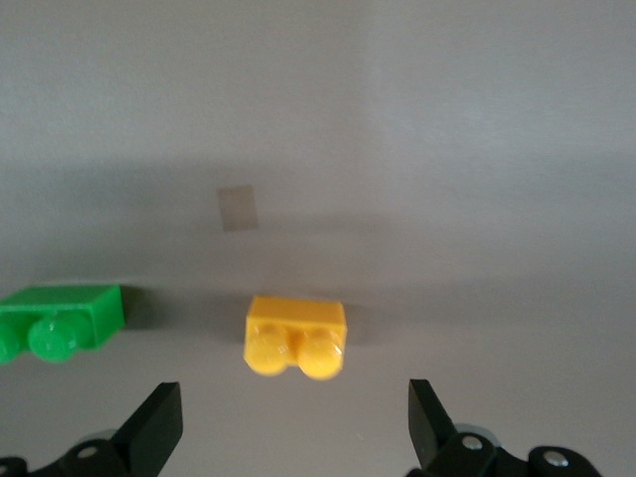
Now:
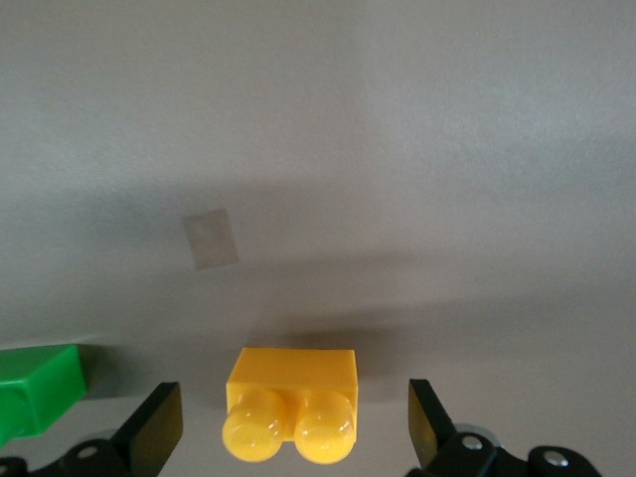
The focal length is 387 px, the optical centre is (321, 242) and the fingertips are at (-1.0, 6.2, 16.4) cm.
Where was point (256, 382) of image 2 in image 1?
[268, 318]
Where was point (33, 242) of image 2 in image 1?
[92, 199]
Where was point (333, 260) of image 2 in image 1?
[333, 233]
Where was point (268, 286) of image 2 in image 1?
[280, 249]
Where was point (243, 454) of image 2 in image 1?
[260, 369]
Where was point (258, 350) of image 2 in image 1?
[268, 297]
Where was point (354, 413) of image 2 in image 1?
[342, 346]
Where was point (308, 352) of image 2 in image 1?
[307, 302]
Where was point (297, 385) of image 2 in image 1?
[300, 323]
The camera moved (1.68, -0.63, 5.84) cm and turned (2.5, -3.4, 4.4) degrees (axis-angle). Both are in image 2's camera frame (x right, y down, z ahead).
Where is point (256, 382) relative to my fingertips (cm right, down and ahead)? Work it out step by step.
Match in image 1: (268, 318)
Lens distortion: small
With the camera's turn undone = (268, 318) rotated by (-2.5, 3.4, -4.4) degrees = (297, 338)
Disparity in y = 338 - 382 = -44 px
Pixels from centre = 338 - 242 = 96 px
Depth = (focal length * move down - pixels from centre * move ahead) / disparity = (387 * (-0.63) - 96 * 5.84) / (-44) = (-243.81 - 560.64) / (-44) = -804.45 / (-44) = 18.3 cm
Right of the camera = (x - centre x) * depth / focal length = (256 - 321) * 18.3 / 387 = -3.1 cm
Down from the camera = (y - centre y) * depth / focal length = (382 - 242) * 18.3 / 387 = 6.6 cm
Offset = (right, down, depth) - fingertips = (-3.1, 6.6, 18.3) - (-1.0, 6.2, 16.4) = (-2.1, 0.4, 1.9) cm
Between the fingers? no
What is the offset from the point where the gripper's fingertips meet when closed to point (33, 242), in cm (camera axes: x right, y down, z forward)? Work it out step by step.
Match in image 1: (92, 199)
Lens distortion: small
With the camera's turn undone = (92, 199) rotated by (-2.5, 3.4, -4.4) degrees = (121, 233)
Disparity in x = 121 - 33 = 88 px
Pixels from centre = 121 - 321 = -200 px
Depth = (focal length * move right - pixels from centre * move ahead) / disparity = (387 * 1.68 - (-200) * 5.84) / 88 = (650.16 - (-1168)) / 88 = 1818.16 / 88 = 20.7 cm
Right of the camera: about -15.6 cm
Down from the camera: about 0.0 cm
Offset = (right, down, depth) - fingertips = (-15.6, 0.0, 20.7) - (-1.0, 6.2, 16.4) = (-14.6, -6.2, 4.3) cm
Between the fingers? no
